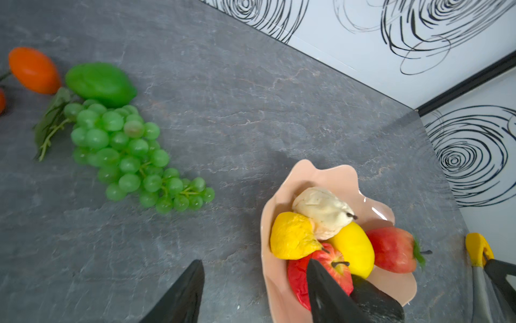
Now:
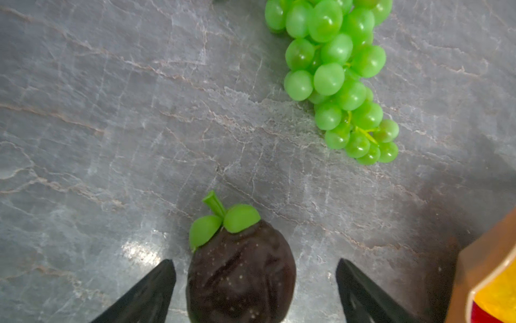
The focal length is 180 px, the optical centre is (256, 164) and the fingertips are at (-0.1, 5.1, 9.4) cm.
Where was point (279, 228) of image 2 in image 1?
[145, 288]
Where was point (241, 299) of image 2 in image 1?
out of view
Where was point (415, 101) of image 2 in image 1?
[224, 152]
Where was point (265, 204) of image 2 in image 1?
[127, 277]
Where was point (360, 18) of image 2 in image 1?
[133, 146]
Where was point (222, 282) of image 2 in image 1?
out of view
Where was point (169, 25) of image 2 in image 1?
out of view
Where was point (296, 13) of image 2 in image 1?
[91, 156]
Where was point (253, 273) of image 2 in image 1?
out of view
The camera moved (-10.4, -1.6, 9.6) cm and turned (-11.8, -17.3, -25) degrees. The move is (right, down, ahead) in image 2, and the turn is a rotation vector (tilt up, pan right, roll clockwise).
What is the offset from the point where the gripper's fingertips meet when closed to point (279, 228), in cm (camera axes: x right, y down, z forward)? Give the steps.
In image 1: (145, 288)
Lens distortion: small
Corrected for the turn = (145, 288) rotated by (11.8, 17.3, 25) degrees = (190, 193)
Disparity in x = 190 - 279 = -89 px
Pixels from centre = 190 - 256 = -66 px
Depth = (focal length * move right - pixels from centre * move ahead) / disparity = (180 * (-10.4) - (-66) * 9.6) / (-89) = (-1872 - (-633.6)) / (-89) = -1238.4 / (-89) = 13.9 cm
Right of the camera ~ 1.8 cm
Down from the camera ~ 4.6 cm
From the fingertips = (right, down, depth) - fingertips = (1.8, 4.6, 13.9) - (-0.1, 5.1, 9.4) = (1.9, -0.5, 4.5) cm
Between the fingers? no
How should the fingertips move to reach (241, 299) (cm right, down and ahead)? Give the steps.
In image 1: out of view, so can't triangulate
Depth by eye ~ 8.2 cm
Right of the camera ~ -0.7 cm
Down from the camera ~ 5.8 cm
From the fingertips = (right, down, depth) - fingertips = (-0.7, 5.8, 8.2) - (-0.1, 5.1, 9.4) = (-0.6, 0.7, -1.2) cm
Between the fingers? yes
